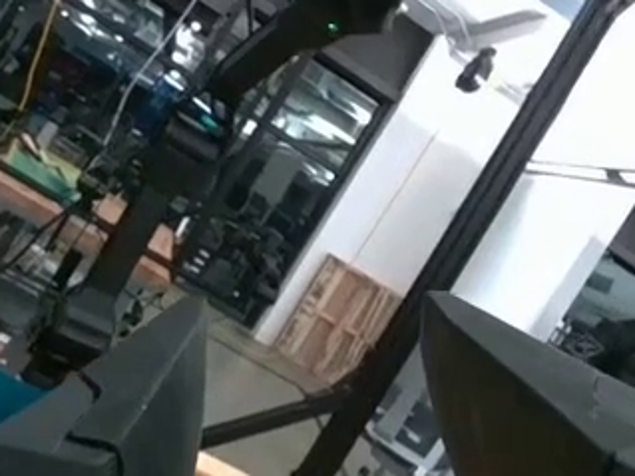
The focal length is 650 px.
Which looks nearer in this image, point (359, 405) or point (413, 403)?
point (359, 405)

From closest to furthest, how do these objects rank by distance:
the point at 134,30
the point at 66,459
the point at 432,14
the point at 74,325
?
the point at 66,459 → the point at 74,325 → the point at 134,30 → the point at 432,14

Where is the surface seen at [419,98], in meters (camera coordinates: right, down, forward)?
(0.769, -1.077, 5.015)

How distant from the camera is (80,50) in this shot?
13.975 ft

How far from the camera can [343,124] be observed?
499.1cm

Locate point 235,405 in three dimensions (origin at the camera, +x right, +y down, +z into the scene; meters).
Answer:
(-0.475, 0.953, 3.696)

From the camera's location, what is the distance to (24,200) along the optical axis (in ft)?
6.086

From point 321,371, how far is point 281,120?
198.1 centimetres

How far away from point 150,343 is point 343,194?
4.923 meters

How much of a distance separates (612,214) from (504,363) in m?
5.190

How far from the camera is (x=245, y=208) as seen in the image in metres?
4.947

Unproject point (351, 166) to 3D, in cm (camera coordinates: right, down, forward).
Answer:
(24.8, -55.6, 500.9)

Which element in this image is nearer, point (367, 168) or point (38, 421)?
point (38, 421)

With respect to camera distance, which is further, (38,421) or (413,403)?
(413,403)

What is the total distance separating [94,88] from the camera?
4.287m

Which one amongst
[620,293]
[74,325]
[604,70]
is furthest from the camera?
[620,293]

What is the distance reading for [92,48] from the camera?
14.007 feet

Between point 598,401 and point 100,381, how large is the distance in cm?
5.5

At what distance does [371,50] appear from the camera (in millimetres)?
4965

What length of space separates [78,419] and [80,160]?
242.5 cm

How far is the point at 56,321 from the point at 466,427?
717 mm

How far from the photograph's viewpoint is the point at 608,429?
66 mm

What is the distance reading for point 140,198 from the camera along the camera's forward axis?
749mm
